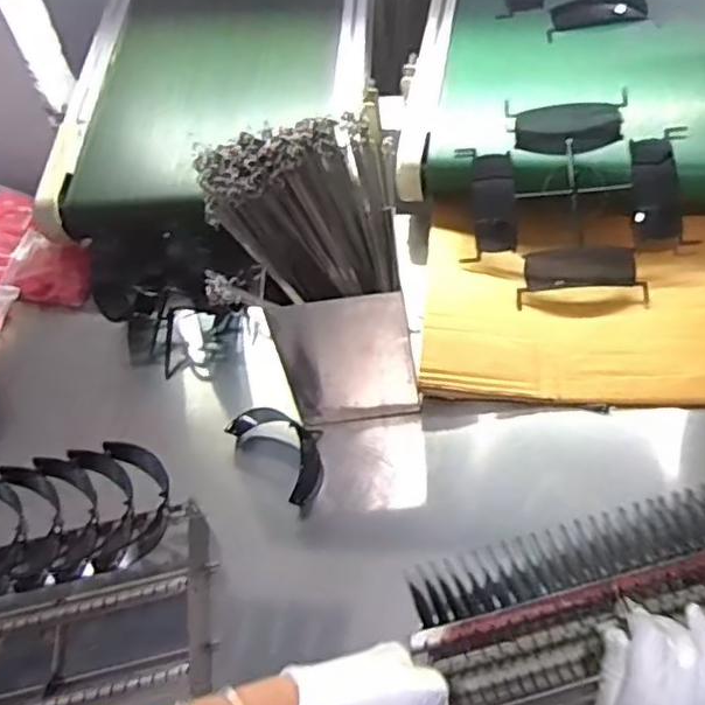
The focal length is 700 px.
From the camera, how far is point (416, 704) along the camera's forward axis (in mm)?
428

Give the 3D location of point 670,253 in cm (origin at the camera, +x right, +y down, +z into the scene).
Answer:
(45.8, -14.2, 97.5)

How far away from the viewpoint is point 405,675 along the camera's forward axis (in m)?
0.436

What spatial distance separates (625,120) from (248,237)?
1.940 feet

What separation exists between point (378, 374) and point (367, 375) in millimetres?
15

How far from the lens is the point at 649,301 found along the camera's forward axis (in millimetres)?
917

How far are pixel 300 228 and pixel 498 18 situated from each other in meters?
0.637

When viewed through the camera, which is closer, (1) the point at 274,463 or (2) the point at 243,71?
(1) the point at 274,463

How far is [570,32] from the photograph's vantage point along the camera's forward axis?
1.127m

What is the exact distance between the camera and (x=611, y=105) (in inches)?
39.75

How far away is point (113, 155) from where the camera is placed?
1141 mm

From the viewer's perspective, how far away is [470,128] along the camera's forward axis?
1.056 meters

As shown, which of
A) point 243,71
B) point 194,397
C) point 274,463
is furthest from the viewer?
point 243,71

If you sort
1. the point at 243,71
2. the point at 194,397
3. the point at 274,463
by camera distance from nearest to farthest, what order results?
the point at 274,463 → the point at 194,397 → the point at 243,71

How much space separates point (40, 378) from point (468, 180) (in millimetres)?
687

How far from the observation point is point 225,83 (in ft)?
3.786

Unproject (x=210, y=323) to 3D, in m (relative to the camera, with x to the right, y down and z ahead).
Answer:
(-0.209, -0.042, 1.076)

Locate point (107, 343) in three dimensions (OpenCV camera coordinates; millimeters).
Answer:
(-349, -11, 1050)

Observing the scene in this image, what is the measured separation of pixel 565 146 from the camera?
99.4 cm

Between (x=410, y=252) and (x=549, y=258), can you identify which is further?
(x=410, y=252)

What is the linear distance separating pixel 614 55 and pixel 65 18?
971 millimetres

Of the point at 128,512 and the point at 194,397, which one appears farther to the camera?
the point at 194,397

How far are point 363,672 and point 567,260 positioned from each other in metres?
0.681
